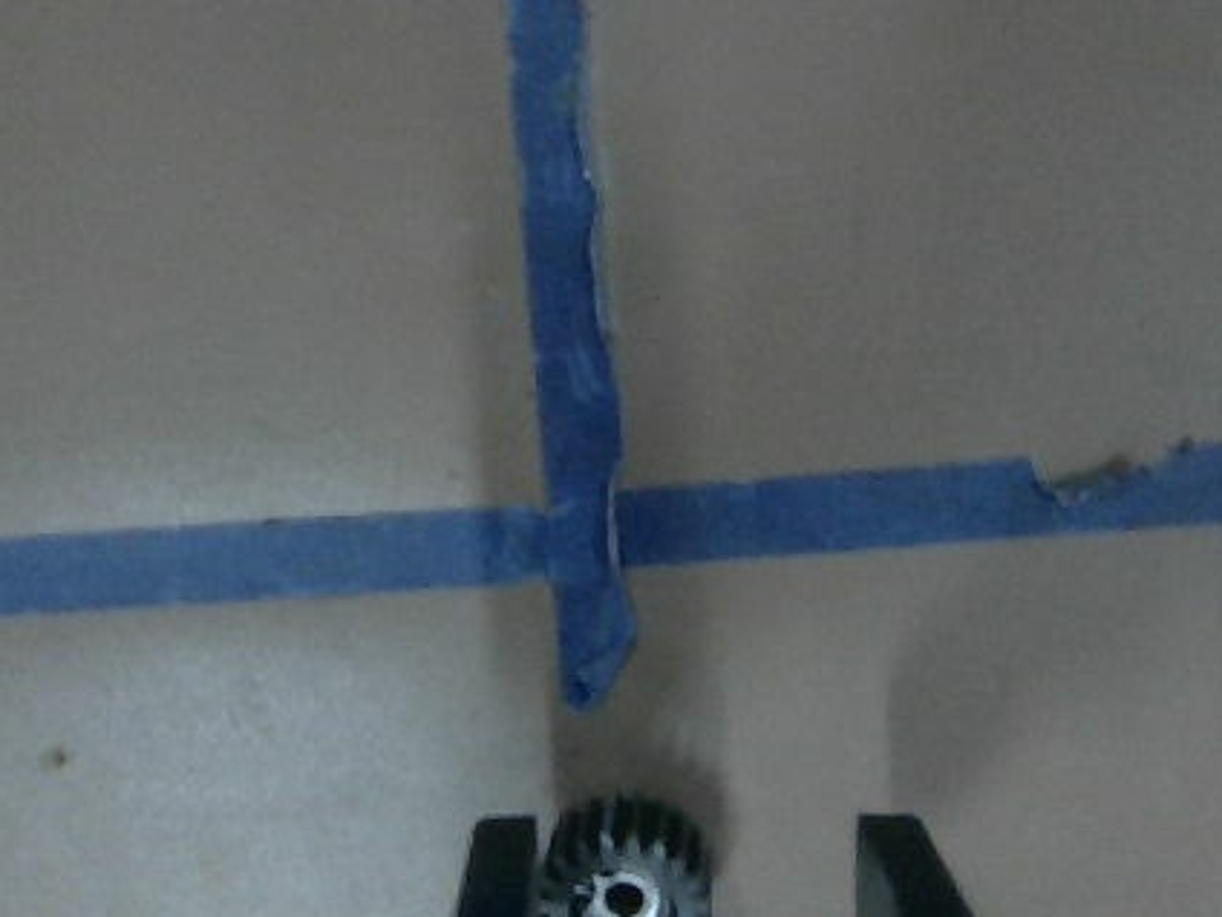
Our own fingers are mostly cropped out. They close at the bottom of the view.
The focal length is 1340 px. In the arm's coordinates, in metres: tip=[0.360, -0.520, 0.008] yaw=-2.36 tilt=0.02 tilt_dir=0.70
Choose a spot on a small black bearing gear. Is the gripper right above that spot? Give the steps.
Small black bearing gear: at (626, 878)
Spot straight below the gripper: (693, 876)
Error right in the picture: about -0.008 m
Error up in the picture: about 0.001 m
Picture right, in the arm's axes = (cos(yaw), sin(yaw)) = (cos(-2.36), sin(-2.36)) = (-0.710, -0.704)
Picture up, in the arm's axes = (-sin(yaw), cos(yaw)) = (0.704, -0.710)
Move = error right * picture right + error up * picture up = -0.008 * (-0.710, -0.704) + 0.001 * (0.704, -0.710) = (0.006, 0.005) m
Target = tip + move = (0.360, -0.520) + (0.006, 0.005) = (0.366, -0.515) m
Distance to move = sqrt(0.006^2 + 0.005^2) = 0.008 m
Lined up (within 0.02 m)? 0.008 < 0.02, so yes
